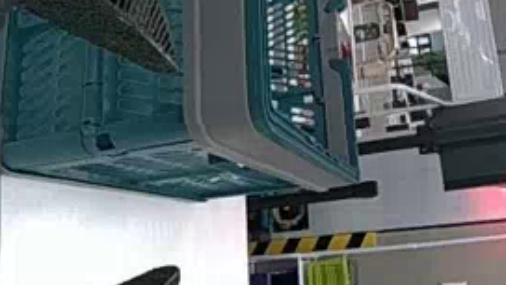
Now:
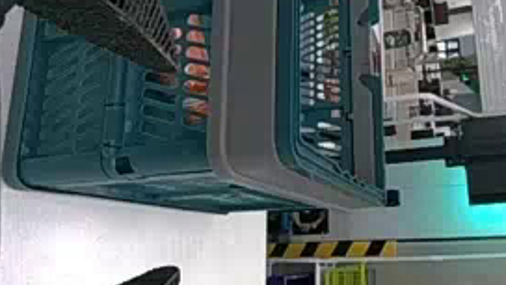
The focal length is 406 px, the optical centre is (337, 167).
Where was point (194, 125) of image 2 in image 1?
[171, 100]
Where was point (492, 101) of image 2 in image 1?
[461, 89]
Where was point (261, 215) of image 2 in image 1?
[240, 200]
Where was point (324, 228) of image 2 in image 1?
[304, 224]
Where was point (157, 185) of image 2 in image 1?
[136, 167]
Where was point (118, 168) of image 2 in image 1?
[98, 145]
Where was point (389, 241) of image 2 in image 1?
[369, 233]
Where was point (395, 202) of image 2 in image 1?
[372, 192]
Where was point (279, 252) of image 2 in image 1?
[261, 250]
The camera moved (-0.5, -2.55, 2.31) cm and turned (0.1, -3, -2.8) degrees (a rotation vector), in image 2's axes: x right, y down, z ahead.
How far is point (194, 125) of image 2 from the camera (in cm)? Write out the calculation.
In image 1: (171, 100)
Lens distortion: small
With the camera's turn undone = (171, 100) rotated by (-0.1, 3, 2.8) degrees = (199, 95)
Shift in y = 95 − 125 = -30 px
Pixels from centre = 95 − 167 = -72 px
Depth = (focal length × move down − pixels from centre × move ahead) / shift = (406 × (-2.55) − (-72) × 2.31) / (-30) = (-1035.3 − (-166.32)) / (-30) = -868.98 / (-30) = 29.0 cm
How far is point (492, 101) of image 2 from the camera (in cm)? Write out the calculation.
In image 1: (461, 89)
Lens distortion: small
With the camera's turn undone = (461, 89) rotated by (-0.1, 3, 2.8) degrees = (488, 95)
Shift in y = 95 − 101 = -6 px, too small to triangulate
Depth by eye ≈ 155.5 cm
